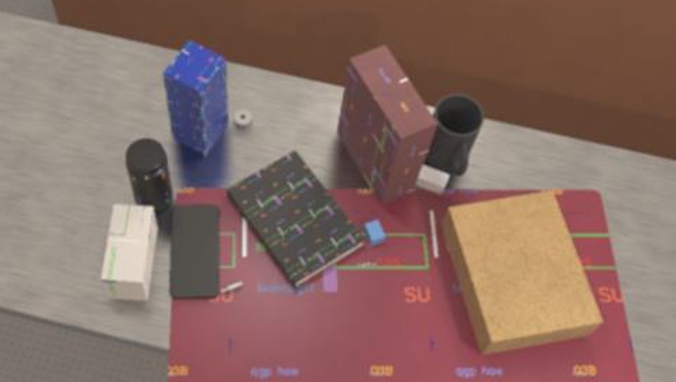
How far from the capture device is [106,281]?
49.20 inches

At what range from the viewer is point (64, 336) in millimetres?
2066

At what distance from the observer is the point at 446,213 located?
1383 mm

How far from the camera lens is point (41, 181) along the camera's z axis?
1.39 m

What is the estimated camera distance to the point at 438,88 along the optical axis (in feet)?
6.19

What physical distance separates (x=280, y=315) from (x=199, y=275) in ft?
0.45

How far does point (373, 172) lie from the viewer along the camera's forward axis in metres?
1.40

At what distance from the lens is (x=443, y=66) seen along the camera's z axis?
1820mm

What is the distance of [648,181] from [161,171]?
2.643 ft

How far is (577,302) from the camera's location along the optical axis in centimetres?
131.4

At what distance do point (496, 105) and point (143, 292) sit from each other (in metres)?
0.94

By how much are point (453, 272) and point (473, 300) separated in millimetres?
75

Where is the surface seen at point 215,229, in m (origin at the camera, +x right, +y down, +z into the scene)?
(-0.194, 0.060, 1.373)

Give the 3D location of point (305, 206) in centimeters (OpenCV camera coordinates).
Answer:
(-5.2, 2.5, 139.1)

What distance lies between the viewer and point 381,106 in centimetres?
126.7

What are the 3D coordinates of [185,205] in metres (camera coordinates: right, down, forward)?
(-0.245, 0.023, 1.388)

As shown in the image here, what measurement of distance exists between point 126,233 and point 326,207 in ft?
1.05
